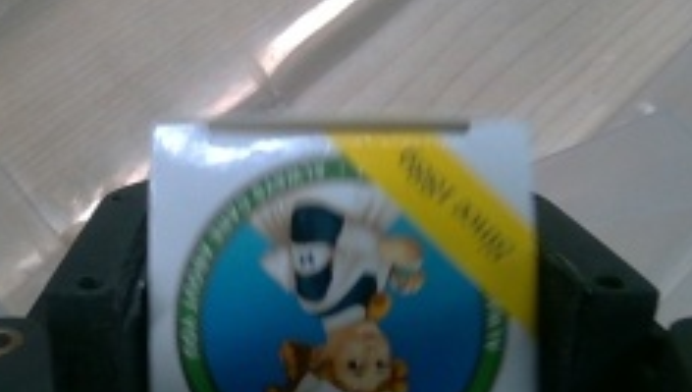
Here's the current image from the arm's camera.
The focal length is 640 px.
(1) Is pixel (496, 352) nearer the camera than pixel (257, 30), or is it the reverse?
Solution: pixel (496, 352)
(2) How far is pixel (351, 390) from where the picture was taken?
Solution: roughly 79 mm
(3) Range to pixel (219, 134)?
Solution: roughly 79 mm
(4) Say the depth of pixel (513, 7).
Solution: roughly 205 mm
(5) what is distance of pixel (95, 390) to the camera
Solution: roughly 71 mm
(6) Tell me the distance from the viewpoint to pixel (393, 166).
Solution: roughly 80 mm
(7) how far is pixel (496, 352) from pixel (513, 7) in real life
Solution: roughly 148 mm
